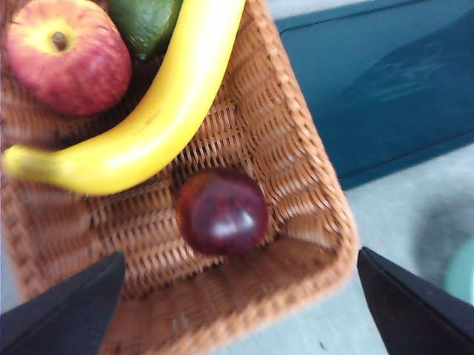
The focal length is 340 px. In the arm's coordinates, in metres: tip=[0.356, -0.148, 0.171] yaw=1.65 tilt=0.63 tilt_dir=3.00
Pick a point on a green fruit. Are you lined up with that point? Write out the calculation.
Green fruit: at (147, 23)
Spot straight below the gripper: (221, 260)
Error right in the image ≈ -0.054 m
Error up in the image ≈ 0.159 m
Image right, in the arm's axes = (cos(yaw), sin(yaw)) = (cos(1.65), sin(1.65)) = (-0.079, 0.997)
Image up, in the arm's axes = (-sin(yaw), cos(yaw)) = (-0.997, -0.079)
Move = error right * image right + error up * image up = -0.054 * (-0.079, 0.997) + 0.159 * (-0.997, -0.079) = (-0.154, -0.066) m
Target = tip + move = (0.356, -0.148) + (-0.154, -0.066) = (0.202, -0.214) m
Length of the move = sqrt((-0.154)^2 + (-0.066)^2) = 0.168 m
Lined up (within 0.02 m)? 0.168 >= 0.02, so no
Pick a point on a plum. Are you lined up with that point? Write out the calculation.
Plum: at (221, 211)
Spot straight below the gripper: (221, 260)
Error right in the image ≈ -0.002 m
Error up in the image ≈ 0.028 m
Image right, in the arm's axes = (cos(yaw), sin(yaw)) = (cos(1.65), sin(1.65)) = (-0.079, 0.997)
Image up, in the arm's axes = (-sin(yaw), cos(yaw)) = (-0.997, -0.079)
Move = error right * image right + error up * image up = -0.002 * (-0.079, 0.997) + 0.028 * (-0.997, -0.079) = (-0.028, -0.004) m
Target = tip + move = (0.356, -0.148) + (-0.028, -0.004) = (0.328, -0.152) m
Length of the move = sqrt((-0.028)^2 + (-0.004)^2) = 0.028 m
Lined up (within 0.02 m)? 0.028 >= 0.02, so no
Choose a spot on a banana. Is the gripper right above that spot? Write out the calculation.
Banana: at (147, 126)
Spot straight below the gripper: (221, 260)
Error right in the image ≈ -0.049 m
Error up in the image ≈ 0.086 m
Image right, in the arm's axes = (cos(yaw), sin(yaw)) = (cos(1.65), sin(1.65)) = (-0.079, 0.997)
Image up, in the arm's axes = (-sin(yaw), cos(yaw)) = (-0.997, -0.079)
Move = error right * image right + error up * image up = -0.049 * (-0.079, 0.997) + 0.086 * (-0.997, -0.079) = (-0.082, -0.056) m
Target = tip + move = (0.356, -0.148) + (-0.082, -0.056) = (0.274, -0.204) m
Length of the move = sqrt((-0.082)^2 + (-0.056)^2) = 0.099 m
Lined up (within 0.02 m)? 0.099 >= 0.02, so no
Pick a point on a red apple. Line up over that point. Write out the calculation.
Red apple: at (67, 55)
Spot straight below the gripper: (221, 260)
Error right in the image ≈ -0.094 m
Error up in the image ≈ 0.117 m
Image right, in the arm's axes = (cos(yaw), sin(yaw)) = (cos(1.65), sin(1.65)) = (-0.079, 0.997)
Image up, in the arm's axes = (-sin(yaw), cos(yaw)) = (-0.997, -0.079)
Move = error right * image right + error up * image up = -0.094 * (-0.079, 0.997) + 0.117 * (-0.997, -0.079) = (-0.109, -0.103) m
Target = tip + move = (0.356, -0.148) + (-0.109, -0.103) = (0.247, -0.251) m
Length of the move = sqrt((-0.109)^2 + (-0.103)^2) = 0.150 m
Already lined up (within 0.02 m)? 0.150 >= 0.02, so no
